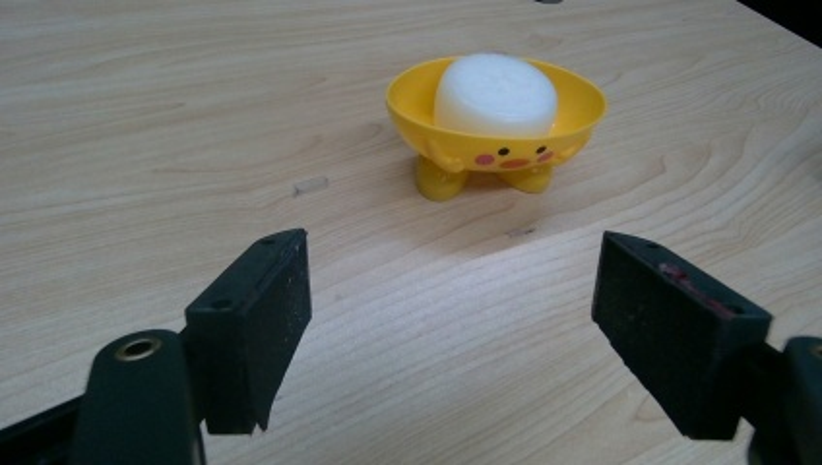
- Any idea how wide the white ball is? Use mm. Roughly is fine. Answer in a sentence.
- The span of the white ball from edge to edge is 62 millimeters.
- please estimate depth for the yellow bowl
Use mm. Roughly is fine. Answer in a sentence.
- The yellow bowl appears at a camera distance of 214 millimeters.
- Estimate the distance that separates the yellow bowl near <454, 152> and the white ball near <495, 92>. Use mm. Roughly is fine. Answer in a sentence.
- The Euclidean distance from the yellow bowl near <454, 152> to the white ball near <495, 92> measures 38 millimeters.
